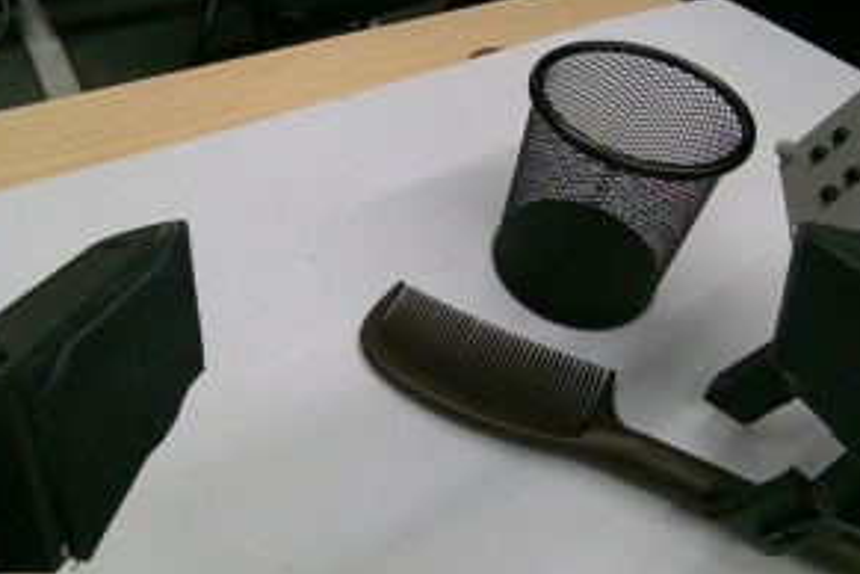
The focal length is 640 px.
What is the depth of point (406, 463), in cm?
24.1
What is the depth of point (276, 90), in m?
0.428
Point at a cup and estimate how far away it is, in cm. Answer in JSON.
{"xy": [639, 128], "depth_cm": 30.0}
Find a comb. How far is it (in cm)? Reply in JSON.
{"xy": [512, 389], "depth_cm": 26.3}
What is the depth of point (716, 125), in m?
0.269
